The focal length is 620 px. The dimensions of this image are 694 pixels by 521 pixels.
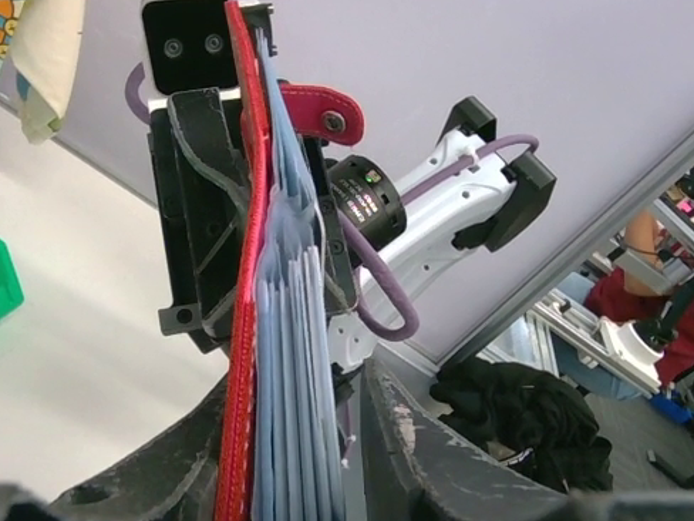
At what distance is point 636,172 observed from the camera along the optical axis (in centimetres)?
84.7

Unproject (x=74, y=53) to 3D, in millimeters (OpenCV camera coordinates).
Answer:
(-264, -200, 587)

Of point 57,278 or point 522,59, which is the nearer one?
point 57,278

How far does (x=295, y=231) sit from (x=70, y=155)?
0.83 m

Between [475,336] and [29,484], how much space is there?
0.69m

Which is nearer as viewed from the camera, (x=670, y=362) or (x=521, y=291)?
(x=521, y=291)

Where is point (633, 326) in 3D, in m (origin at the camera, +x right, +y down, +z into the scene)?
(0.710, 0.166, 1.554)

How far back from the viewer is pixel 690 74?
2.558ft

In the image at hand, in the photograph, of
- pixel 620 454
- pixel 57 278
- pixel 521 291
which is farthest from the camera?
pixel 620 454

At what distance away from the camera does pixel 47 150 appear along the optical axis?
827mm

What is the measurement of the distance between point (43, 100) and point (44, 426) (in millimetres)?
317

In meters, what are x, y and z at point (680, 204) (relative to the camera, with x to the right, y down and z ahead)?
(0.548, -0.092, 1.040)

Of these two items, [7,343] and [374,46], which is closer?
[7,343]

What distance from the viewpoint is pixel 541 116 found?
2.706 feet

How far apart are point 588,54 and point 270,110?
0.75 meters

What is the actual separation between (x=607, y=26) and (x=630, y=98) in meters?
0.10

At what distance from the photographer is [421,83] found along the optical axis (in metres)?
0.82

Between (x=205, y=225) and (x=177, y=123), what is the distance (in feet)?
0.14

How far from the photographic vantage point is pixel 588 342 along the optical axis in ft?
4.93

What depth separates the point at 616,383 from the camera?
157.5 cm

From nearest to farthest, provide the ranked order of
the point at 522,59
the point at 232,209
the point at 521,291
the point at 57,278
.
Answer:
the point at 232,209 < the point at 57,278 < the point at 522,59 < the point at 521,291

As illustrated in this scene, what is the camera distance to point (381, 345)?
99.2 centimetres

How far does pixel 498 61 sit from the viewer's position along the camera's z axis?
0.80 m
